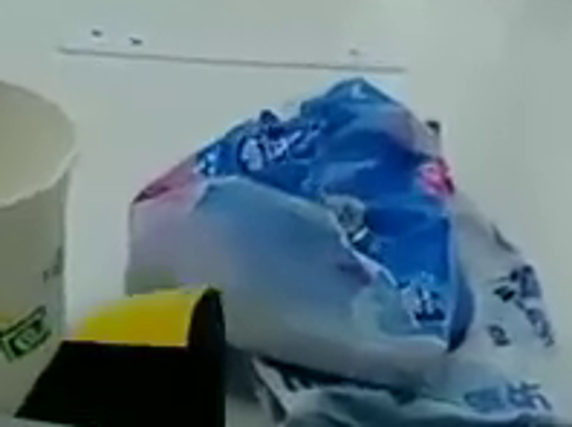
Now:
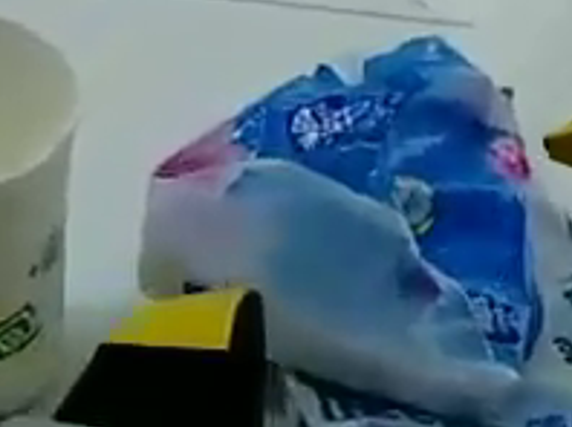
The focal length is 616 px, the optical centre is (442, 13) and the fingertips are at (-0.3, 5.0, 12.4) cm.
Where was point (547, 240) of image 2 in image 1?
[474, 246]
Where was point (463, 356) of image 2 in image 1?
[397, 333]
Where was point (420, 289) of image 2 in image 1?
[357, 280]
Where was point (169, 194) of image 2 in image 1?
[147, 213]
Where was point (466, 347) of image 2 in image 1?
[398, 326]
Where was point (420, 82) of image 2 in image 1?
[347, 115]
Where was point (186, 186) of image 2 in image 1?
[161, 205]
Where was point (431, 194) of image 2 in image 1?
[364, 209]
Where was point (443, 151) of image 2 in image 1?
[374, 173]
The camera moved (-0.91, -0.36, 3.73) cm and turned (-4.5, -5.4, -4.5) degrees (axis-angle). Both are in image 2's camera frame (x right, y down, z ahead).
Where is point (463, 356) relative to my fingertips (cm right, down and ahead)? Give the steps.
Match in image 1: (397, 333)
Lens distortion: significant, but it mostly cancels in the depth
With the camera's turn undone = (397, 333) rotated by (4.5, 5.4, 4.5) degrees = (434, 271)
Shift in y = 271 - 356 = -85 px
Pixels from centre = 271 - 13 = 258 px
Depth = (focal length · move down - pixels from centre · move ahead) / shift = (616 · (-0.36) - 258 · 3.73) / (-85) = (-221.76 - 962.34) / (-85) = -1184.1 / (-85) = 13.9 cm
Right of the camera ≈ 0.5 cm
Down from the camera ≈ 8.7 cm
Offset = (right, down, depth) - fingertips = (0.5, 8.7, 13.9) - (-0.3, 5.0, 12.4) = (0.8, 3.7, 1.5) cm
Is that point where the fingertips would close? no
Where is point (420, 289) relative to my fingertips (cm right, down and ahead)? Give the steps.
Match in image 1: (357, 280)
Lens distortion: significant, but it mostly cancels in the depth
With the camera's turn undone = (357, 280) rotated by (4.5, 5.4, 4.5) degrees = (399, 217)
Shift in y = 217 - 289 = -72 px
Pixels from centre = 217 - 13 = 204 px
Depth = (focal length · move down - pixels from centre · move ahead) / shift = (616 · (-0.36) - 204 · 3.73) / (-72) = (-221.76 - 760.92) / (-72) = -982.68 / (-72) = 13.6 cm
Right of the camera ≈ -0.5 cm
Down from the camera ≈ 6.6 cm
Offset = (right, down, depth) - fingertips = (-0.5, 6.6, 13.6) - (-0.3, 5.0, 12.4) = (-0.2, 1.6, 1.2) cm
Is that point where the fingertips would close? maybe
